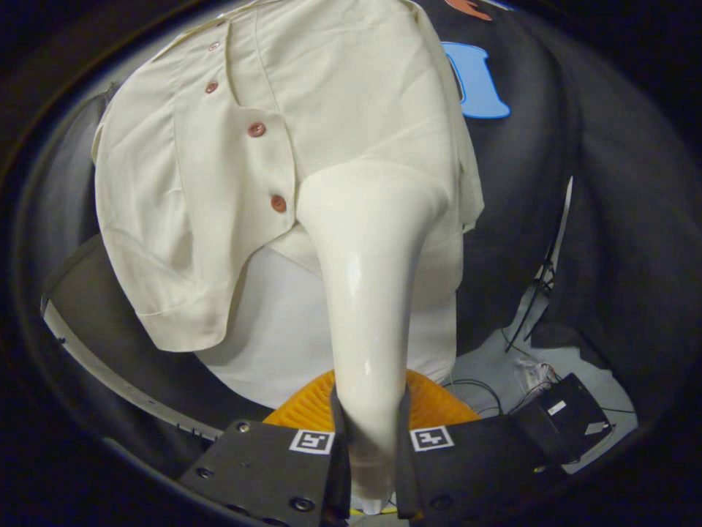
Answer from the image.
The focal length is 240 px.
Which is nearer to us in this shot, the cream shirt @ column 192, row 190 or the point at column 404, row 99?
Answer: The point at column 404, row 99
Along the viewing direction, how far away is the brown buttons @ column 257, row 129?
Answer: 14.5 cm
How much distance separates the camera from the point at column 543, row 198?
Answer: 51.9 cm
